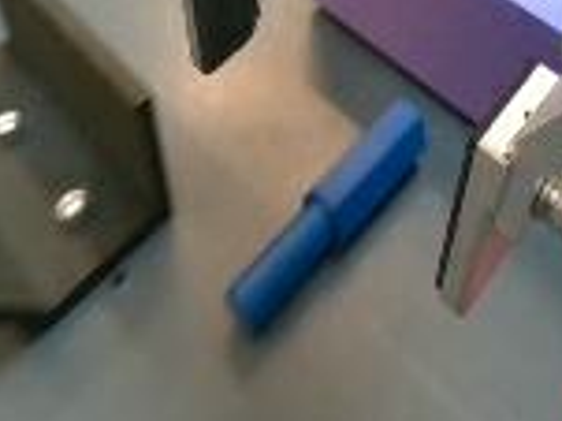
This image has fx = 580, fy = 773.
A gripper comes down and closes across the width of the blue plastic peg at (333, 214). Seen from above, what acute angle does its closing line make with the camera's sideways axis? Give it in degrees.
48
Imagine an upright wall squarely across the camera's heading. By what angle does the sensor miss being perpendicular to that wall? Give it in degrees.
42
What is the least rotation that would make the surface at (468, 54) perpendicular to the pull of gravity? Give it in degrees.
88
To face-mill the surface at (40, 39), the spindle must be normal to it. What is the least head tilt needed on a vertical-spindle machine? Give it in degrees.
87
